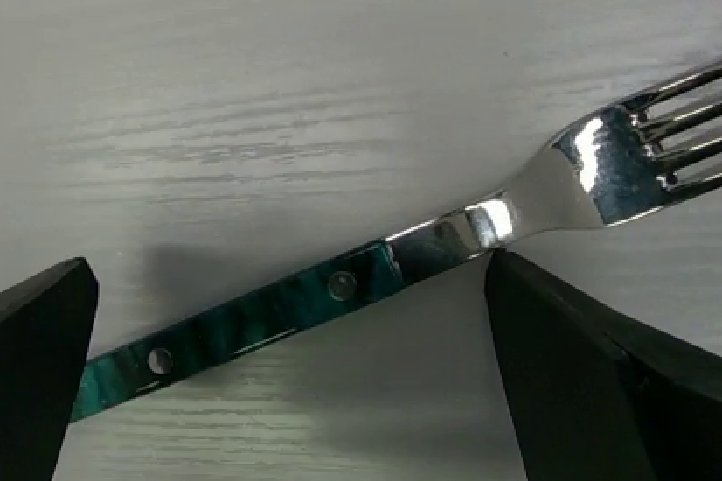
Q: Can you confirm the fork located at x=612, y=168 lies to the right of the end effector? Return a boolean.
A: True
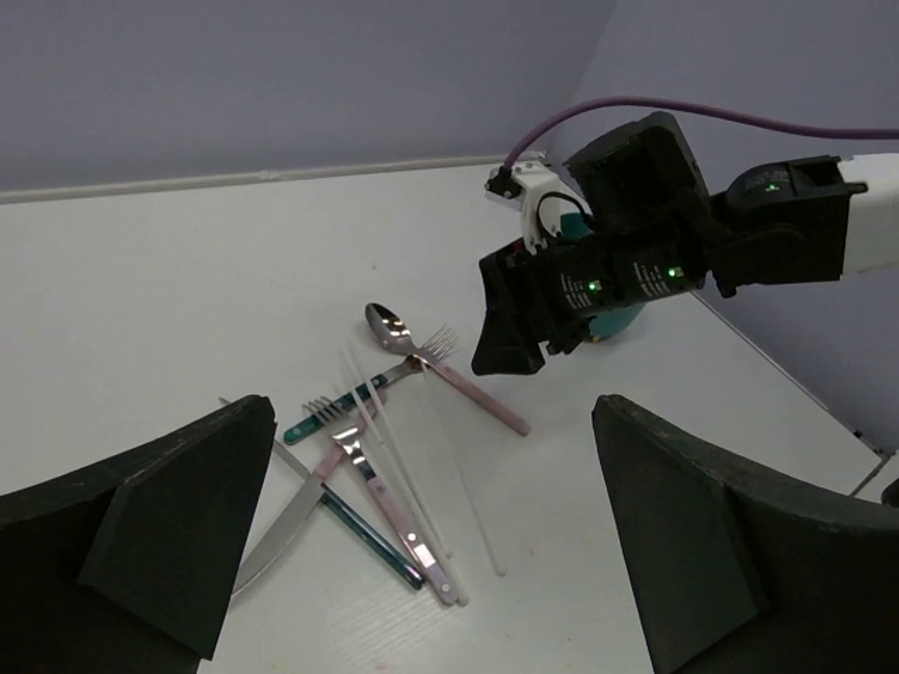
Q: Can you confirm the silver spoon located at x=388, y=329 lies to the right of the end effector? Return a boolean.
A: False
